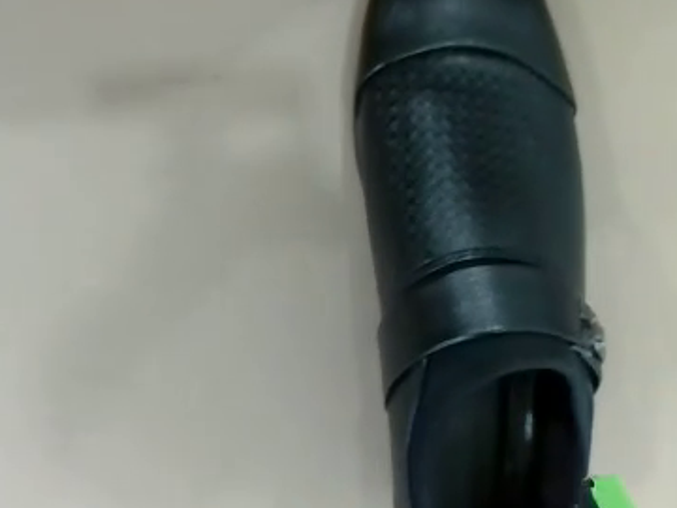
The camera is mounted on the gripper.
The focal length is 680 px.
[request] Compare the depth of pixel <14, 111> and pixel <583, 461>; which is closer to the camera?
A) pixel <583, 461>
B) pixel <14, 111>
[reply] A) pixel <583, 461>
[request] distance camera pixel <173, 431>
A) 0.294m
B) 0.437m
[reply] A) 0.294m
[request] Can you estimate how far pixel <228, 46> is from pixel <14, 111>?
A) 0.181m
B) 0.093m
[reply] B) 0.093m
